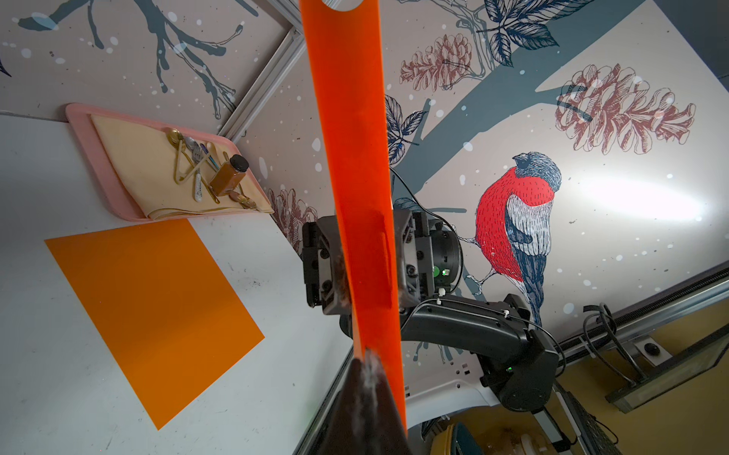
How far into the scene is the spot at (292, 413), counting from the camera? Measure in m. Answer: 0.482 m
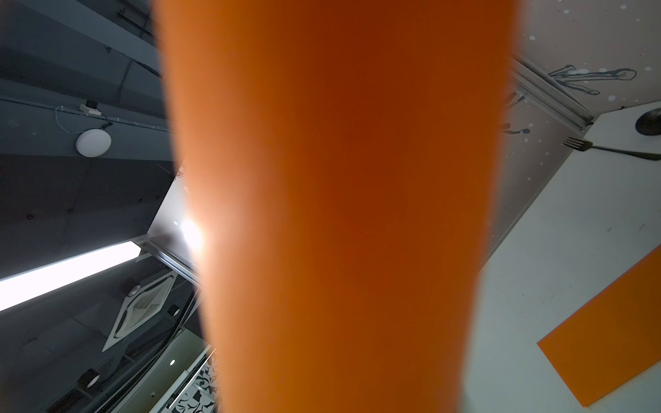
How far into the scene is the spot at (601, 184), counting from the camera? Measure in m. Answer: 0.470 m
